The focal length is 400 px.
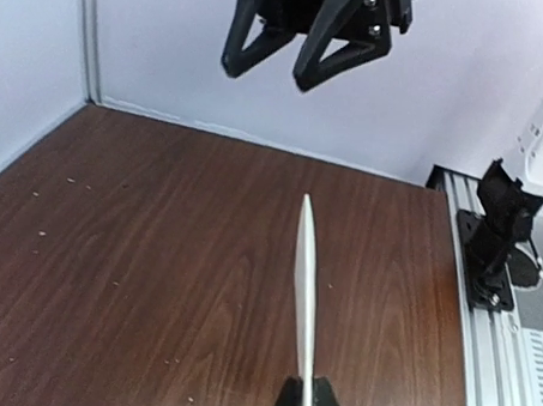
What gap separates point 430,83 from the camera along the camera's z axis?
61.6 cm

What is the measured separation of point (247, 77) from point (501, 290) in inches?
21.26

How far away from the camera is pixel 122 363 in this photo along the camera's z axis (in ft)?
1.19

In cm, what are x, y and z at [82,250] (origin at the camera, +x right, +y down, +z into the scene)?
(-23.6, 6.1, 46.4)

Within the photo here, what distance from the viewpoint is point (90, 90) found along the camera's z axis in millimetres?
766

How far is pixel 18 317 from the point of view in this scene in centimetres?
37.5

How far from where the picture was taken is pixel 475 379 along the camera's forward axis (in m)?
0.39

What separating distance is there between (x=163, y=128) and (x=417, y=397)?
22.84 inches

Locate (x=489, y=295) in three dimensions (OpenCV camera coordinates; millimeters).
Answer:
(284, 125, 468)

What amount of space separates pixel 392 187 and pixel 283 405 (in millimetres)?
606

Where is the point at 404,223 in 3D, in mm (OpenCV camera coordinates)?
(198, 31, 579)

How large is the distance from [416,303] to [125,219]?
38.8 cm

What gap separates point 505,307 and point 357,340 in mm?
214

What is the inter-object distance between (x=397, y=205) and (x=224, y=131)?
1.161 ft

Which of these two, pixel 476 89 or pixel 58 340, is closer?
pixel 58 340

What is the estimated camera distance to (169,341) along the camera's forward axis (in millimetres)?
391

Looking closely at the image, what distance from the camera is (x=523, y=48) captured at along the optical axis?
0.53 metres

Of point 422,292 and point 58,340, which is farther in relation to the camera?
point 422,292

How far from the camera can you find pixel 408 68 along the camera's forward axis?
614mm

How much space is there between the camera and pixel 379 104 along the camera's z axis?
2.176 feet

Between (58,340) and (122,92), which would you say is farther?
(122,92)

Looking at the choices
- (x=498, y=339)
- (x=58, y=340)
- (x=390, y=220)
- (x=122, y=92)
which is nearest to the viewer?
(x=58, y=340)

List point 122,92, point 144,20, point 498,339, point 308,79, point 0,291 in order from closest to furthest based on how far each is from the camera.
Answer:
1. point 308,79
2. point 0,291
3. point 498,339
4. point 144,20
5. point 122,92
